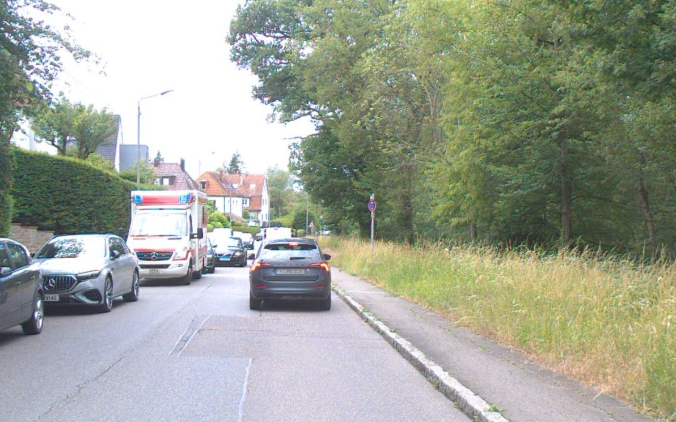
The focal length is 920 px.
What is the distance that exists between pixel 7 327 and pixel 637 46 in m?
10.1

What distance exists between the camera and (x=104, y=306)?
58.0 feet

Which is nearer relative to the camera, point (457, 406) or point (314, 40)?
point (457, 406)

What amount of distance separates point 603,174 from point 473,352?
17402mm

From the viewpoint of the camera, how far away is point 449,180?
32.1 m

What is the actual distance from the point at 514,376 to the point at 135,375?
13.3ft

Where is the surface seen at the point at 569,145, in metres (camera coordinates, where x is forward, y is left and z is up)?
(24.92, -6.20, 1.68)

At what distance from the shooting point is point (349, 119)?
4470cm

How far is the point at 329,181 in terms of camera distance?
55.6 m

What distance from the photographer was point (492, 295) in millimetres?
15848

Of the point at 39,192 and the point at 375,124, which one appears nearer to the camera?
the point at 39,192

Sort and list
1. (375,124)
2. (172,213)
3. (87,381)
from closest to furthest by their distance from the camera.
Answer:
(87,381)
(172,213)
(375,124)

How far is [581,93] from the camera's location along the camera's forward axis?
2122cm

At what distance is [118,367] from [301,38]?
38.4m

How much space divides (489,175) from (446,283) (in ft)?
30.4

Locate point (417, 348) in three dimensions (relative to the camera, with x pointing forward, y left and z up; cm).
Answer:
(1170, -101, -168)

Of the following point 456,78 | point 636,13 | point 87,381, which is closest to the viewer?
point 87,381

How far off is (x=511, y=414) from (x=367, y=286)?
19.0 m

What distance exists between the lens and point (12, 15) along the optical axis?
50.0ft

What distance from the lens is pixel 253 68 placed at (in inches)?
2225

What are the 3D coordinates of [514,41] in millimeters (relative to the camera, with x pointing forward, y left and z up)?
(24190, -4573, 4222)

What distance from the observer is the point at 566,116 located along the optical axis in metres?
26.3
